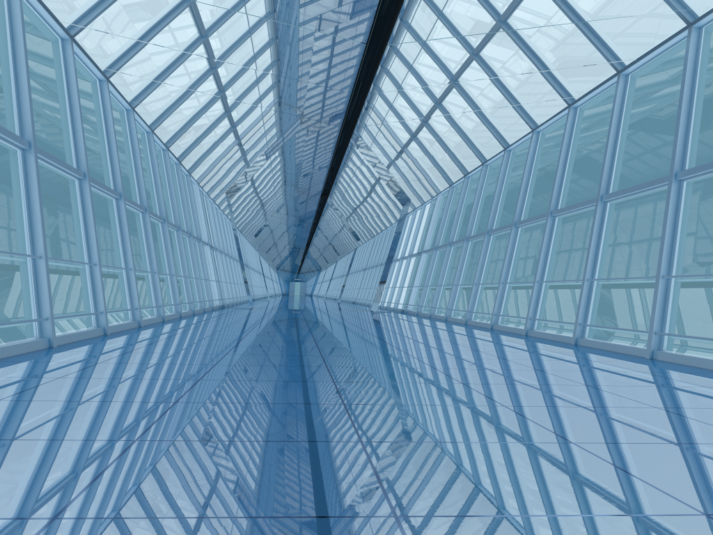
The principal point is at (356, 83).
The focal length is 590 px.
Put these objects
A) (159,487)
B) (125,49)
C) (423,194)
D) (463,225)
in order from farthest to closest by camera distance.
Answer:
(463,225) → (423,194) → (125,49) → (159,487)

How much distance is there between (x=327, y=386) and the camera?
4.26 m

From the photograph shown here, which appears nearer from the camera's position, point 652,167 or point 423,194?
point 423,194

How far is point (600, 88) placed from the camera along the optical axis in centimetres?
1120

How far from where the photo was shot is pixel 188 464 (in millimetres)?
2290

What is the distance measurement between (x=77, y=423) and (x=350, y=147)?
32.0 ft

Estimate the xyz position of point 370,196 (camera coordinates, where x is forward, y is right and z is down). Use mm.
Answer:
(20864, 505, 4000)

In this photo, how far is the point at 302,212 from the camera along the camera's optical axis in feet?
78.5

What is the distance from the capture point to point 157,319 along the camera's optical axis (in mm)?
11624

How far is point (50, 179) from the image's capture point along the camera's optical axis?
27.8 meters

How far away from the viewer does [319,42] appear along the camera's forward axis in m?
7.57

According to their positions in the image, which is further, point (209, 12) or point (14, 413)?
point (209, 12)

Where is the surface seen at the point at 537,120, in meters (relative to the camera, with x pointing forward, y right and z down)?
(13.26, 4.08, 0.84)

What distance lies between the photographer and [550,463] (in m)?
2.44

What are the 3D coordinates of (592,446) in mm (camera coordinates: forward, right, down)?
(2748, 1099, 1689)

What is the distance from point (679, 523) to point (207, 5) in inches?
260

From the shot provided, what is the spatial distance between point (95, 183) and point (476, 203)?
37.4 ft

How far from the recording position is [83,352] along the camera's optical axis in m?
6.06

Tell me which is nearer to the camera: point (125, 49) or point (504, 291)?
point (125, 49)

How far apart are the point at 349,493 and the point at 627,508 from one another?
92 cm

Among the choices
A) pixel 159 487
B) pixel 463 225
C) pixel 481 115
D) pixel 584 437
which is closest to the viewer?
pixel 159 487

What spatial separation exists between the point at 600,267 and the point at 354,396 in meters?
31.9

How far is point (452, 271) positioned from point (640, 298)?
1088 centimetres
